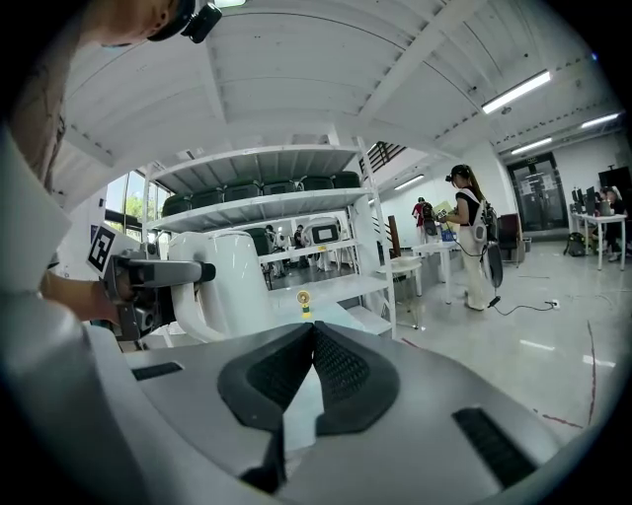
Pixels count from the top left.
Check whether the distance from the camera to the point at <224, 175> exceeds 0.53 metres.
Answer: yes
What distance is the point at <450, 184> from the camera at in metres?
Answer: 3.22 metres
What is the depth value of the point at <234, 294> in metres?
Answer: 0.21 metres
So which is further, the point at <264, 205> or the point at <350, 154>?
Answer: the point at <350, 154>
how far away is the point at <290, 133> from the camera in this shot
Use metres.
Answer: 1.81 metres
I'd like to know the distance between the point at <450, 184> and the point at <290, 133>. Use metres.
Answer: 4.42 metres
